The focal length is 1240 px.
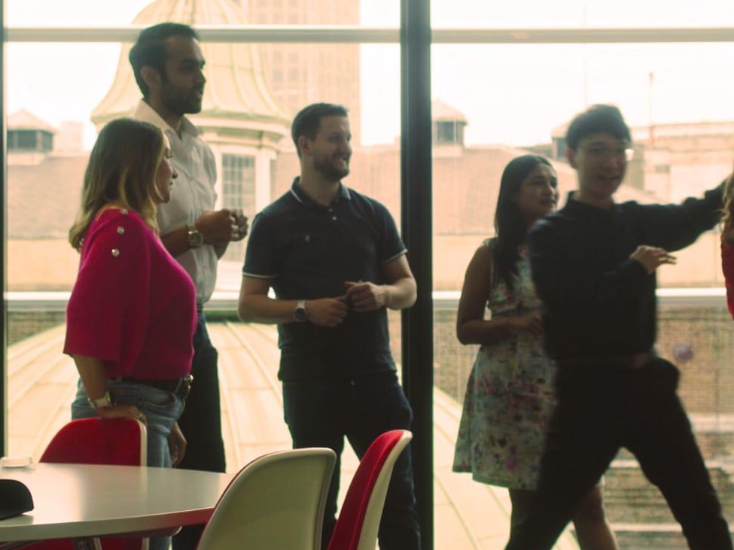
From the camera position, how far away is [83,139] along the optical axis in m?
4.84

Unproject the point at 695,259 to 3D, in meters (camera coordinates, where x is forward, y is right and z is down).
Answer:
(4.78, 1.26, -0.06)

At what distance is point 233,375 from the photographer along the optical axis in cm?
479

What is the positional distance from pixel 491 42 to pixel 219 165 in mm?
1161

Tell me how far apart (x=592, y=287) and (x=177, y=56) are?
4.82ft

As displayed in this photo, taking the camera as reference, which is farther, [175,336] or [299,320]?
[299,320]

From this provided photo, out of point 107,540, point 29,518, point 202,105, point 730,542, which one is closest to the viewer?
point 29,518

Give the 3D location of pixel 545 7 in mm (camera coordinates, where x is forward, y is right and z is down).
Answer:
(4887, 693, -1038)

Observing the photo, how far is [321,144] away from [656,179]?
1418 mm

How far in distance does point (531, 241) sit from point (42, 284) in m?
2.05

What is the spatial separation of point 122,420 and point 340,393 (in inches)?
41.1

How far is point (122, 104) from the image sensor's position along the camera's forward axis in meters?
4.84

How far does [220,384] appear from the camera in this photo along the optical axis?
4366 mm

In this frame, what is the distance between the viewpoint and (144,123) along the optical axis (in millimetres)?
3413

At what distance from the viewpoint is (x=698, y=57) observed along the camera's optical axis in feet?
16.0

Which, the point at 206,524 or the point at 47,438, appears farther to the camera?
the point at 47,438

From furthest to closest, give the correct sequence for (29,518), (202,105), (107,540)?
(202,105)
(107,540)
(29,518)

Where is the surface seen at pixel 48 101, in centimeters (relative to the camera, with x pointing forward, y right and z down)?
(482, -124, -68)

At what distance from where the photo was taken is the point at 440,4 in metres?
4.82

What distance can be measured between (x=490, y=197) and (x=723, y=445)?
4.30 ft

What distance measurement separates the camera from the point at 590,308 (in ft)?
11.9

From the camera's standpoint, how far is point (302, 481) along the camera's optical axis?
230cm
